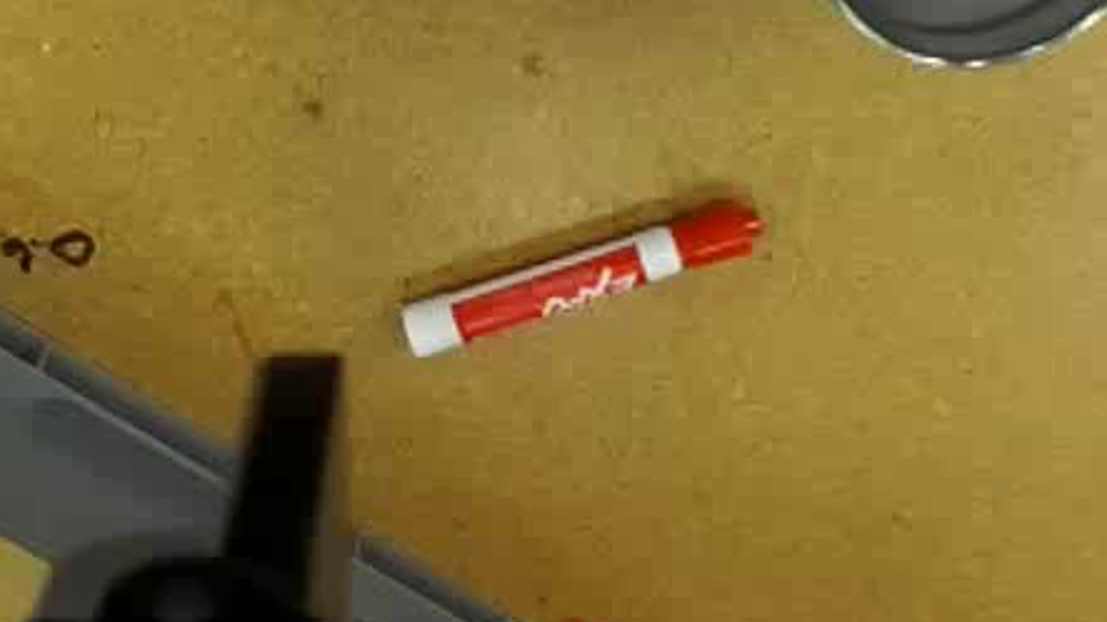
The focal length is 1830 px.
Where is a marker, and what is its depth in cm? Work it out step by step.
Pixel: (705, 238)
Edges: (405, 333), (759, 220)
Apparent span = √((759 - 405)² + (333 - 220)²) = 372 px
True span ≈ 12.2 cm
Depth = focal length · true span / apparent span = 1830 · 12.2 / 372 = 60.0 cm
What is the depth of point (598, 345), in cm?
62.7
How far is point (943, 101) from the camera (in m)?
0.590
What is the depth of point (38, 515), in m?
0.581
